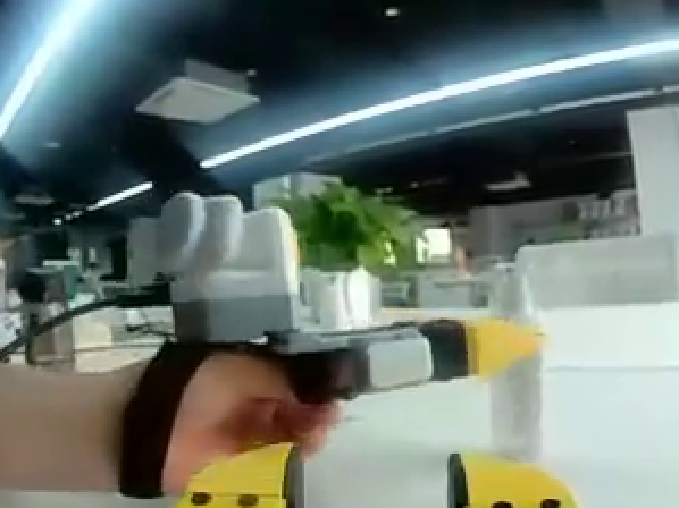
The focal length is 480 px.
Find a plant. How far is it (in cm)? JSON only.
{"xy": [348, 230], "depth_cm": 99.0}
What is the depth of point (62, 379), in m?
0.188
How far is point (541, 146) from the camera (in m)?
5.466
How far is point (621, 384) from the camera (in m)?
0.403
